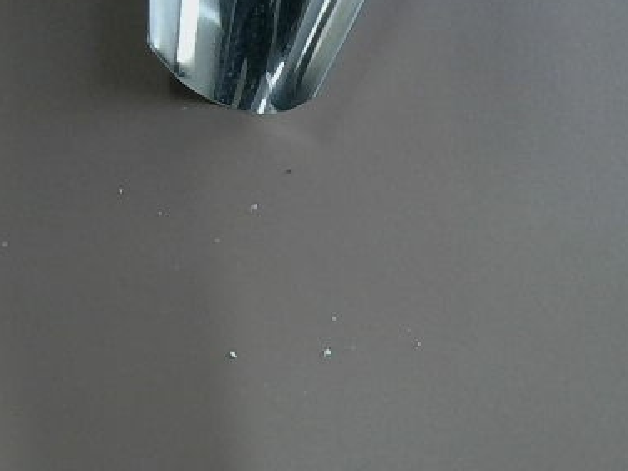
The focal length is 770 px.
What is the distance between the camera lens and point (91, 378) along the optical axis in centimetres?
33.2

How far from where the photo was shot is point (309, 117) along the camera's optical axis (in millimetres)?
321

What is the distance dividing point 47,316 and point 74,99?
93mm

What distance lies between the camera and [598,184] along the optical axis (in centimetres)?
32.0

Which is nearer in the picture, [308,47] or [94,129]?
[308,47]

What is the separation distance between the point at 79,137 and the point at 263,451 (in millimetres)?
154

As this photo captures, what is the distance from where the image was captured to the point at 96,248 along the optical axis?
0.328 meters

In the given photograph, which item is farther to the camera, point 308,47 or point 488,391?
point 488,391

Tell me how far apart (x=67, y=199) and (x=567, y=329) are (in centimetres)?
21.7

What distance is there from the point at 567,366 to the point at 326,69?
0.523 ft

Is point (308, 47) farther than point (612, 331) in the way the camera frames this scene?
No

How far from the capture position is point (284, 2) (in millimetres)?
296

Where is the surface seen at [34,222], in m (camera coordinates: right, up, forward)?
(-0.118, 0.005, 0.328)

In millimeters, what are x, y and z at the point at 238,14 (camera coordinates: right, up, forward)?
(-29, 86, 299)

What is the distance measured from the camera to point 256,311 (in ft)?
1.075

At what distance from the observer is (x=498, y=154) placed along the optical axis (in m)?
0.320

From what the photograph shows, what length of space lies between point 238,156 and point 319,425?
0.119 metres

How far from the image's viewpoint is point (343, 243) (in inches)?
12.78

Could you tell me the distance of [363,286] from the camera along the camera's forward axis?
326mm

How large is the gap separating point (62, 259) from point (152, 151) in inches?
2.37

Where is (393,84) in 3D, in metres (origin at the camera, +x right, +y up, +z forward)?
(0.033, 0.063, 0.319)
